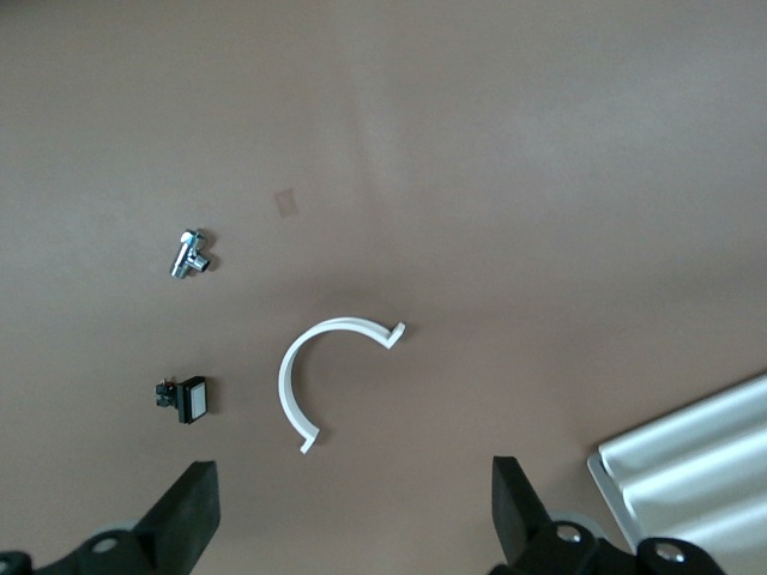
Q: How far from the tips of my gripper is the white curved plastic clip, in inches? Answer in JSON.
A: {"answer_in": 14.1}
